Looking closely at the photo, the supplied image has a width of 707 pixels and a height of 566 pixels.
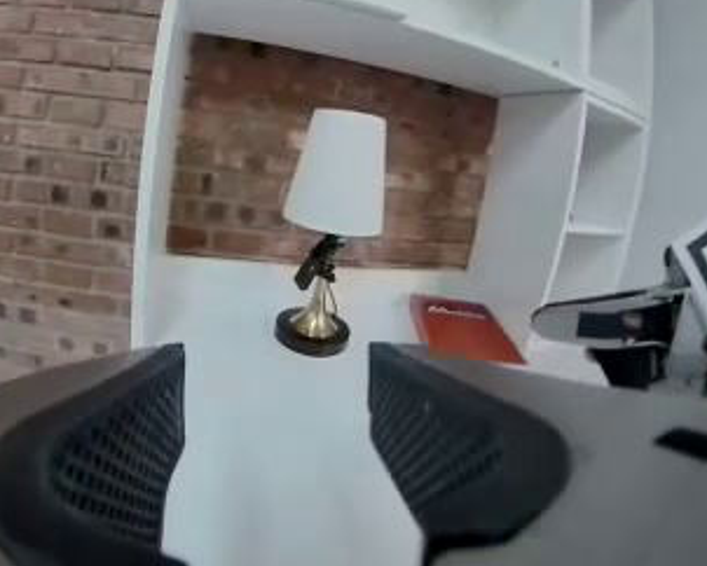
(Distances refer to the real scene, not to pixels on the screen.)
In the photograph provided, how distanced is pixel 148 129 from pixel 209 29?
0.961 feet

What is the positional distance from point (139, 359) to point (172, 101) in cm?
47.6

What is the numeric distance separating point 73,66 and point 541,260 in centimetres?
100.3

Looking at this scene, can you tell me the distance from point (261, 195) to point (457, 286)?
519 millimetres

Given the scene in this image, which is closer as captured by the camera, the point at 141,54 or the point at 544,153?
the point at 141,54

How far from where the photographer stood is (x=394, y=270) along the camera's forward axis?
32.22 inches

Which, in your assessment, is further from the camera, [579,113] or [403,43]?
[579,113]

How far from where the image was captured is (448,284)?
88.3cm

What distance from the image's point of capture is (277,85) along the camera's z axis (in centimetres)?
61.9

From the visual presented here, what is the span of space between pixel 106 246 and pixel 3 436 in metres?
0.745

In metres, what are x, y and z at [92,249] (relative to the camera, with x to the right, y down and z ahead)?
(-0.536, -0.041, 0.617)

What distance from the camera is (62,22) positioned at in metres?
0.400

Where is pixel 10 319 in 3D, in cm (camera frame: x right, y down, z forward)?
(-76.0, 14.4, 60.5)

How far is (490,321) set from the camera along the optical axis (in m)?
0.759

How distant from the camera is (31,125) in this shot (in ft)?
1.520

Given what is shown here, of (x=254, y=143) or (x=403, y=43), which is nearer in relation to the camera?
(x=403, y=43)

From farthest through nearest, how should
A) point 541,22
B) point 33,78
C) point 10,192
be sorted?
point 541,22 → point 10,192 → point 33,78

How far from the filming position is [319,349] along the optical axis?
58.7 cm

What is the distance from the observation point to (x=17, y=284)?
1.906ft

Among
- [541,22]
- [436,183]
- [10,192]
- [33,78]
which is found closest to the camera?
[33,78]

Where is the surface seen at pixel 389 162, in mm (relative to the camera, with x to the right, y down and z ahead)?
(90, -270, 787)

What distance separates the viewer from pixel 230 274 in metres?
0.670

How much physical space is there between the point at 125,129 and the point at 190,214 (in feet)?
0.722
